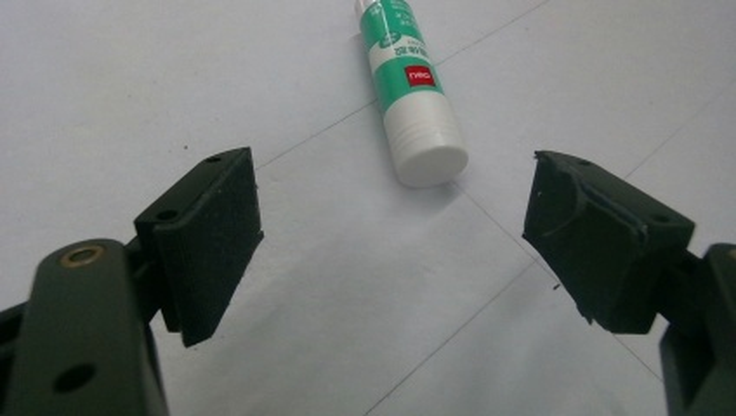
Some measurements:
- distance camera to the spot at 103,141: 15.2 cm
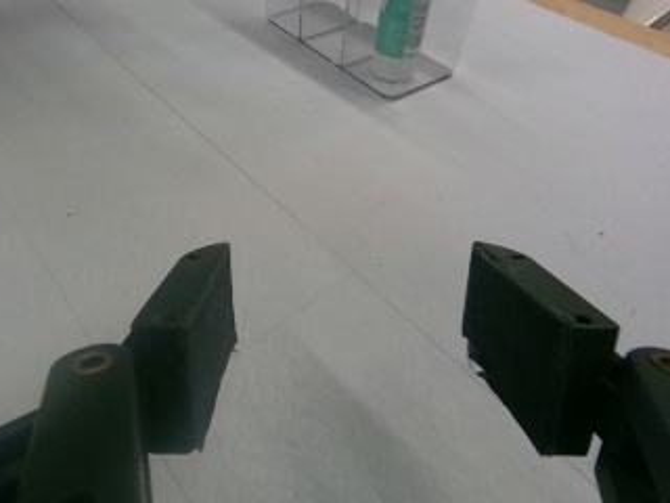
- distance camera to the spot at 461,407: 15.2 cm
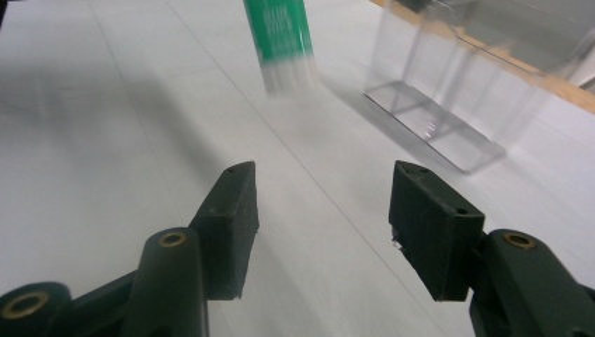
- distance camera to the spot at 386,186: 22.2 cm
